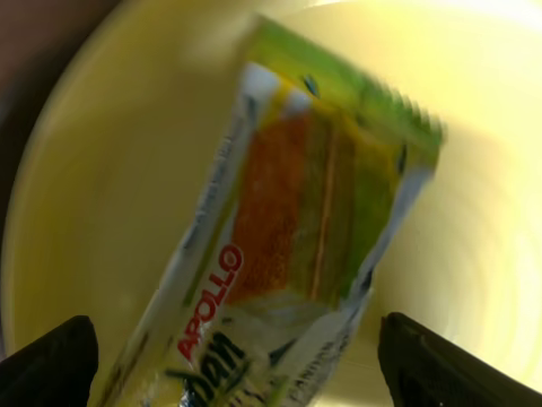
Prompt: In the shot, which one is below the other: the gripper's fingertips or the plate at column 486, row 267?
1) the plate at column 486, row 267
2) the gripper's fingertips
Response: 2) the gripper's fingertips

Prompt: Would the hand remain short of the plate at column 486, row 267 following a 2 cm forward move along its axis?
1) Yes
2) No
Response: 2) No

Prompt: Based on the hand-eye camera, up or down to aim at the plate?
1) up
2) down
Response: 1) up

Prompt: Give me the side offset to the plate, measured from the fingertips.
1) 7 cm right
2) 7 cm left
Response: 1) 7 cm right

